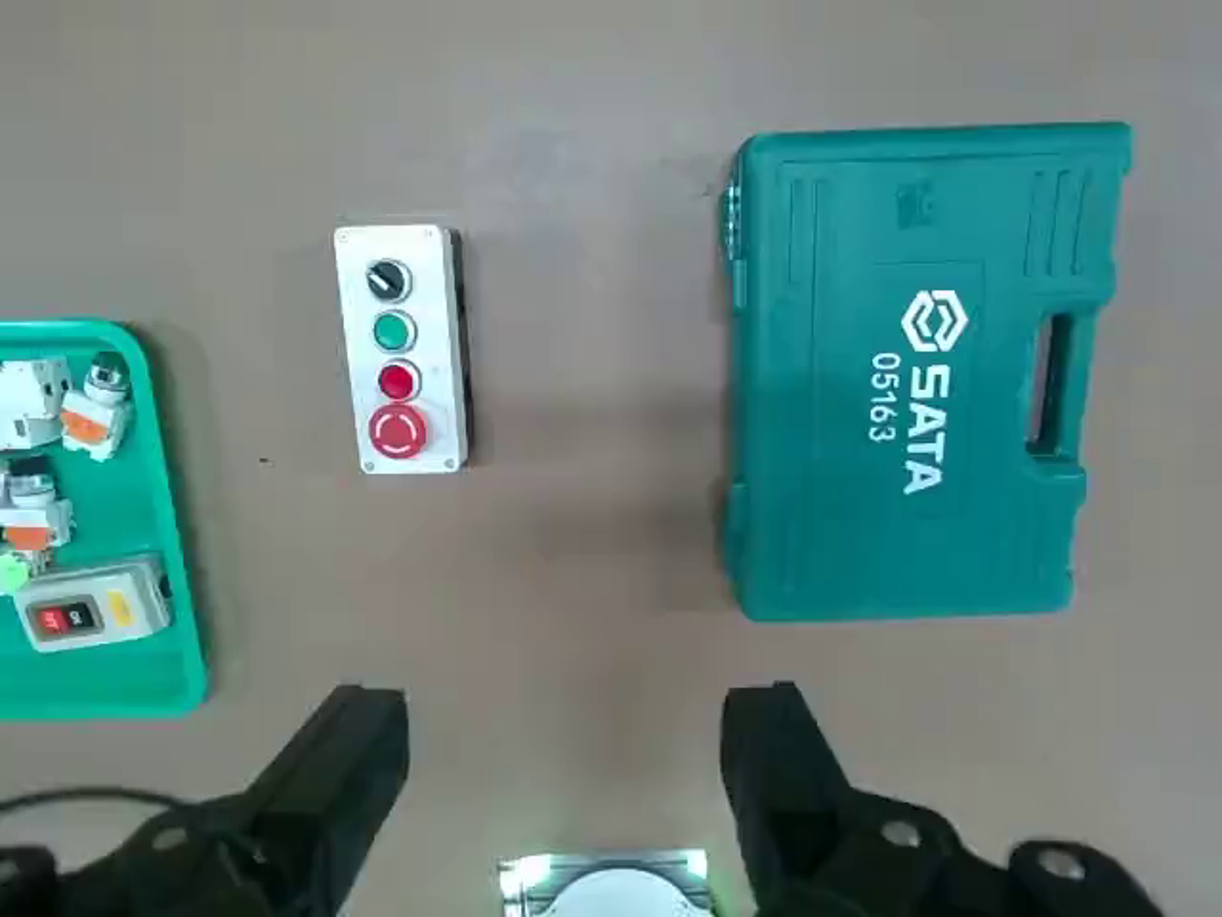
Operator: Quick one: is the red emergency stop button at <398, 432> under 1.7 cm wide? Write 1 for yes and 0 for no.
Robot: 0
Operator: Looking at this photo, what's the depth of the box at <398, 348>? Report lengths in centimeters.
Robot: 49 cm
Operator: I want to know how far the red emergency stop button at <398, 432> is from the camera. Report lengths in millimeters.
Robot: 505 mm
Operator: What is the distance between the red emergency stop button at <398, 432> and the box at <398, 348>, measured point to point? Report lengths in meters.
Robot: 0.06 m
